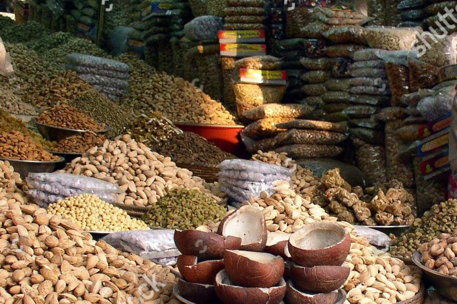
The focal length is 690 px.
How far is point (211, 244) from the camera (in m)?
1.612
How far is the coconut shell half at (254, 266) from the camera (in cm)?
147.8
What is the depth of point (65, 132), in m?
3.492
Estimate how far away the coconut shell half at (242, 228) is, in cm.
178.3
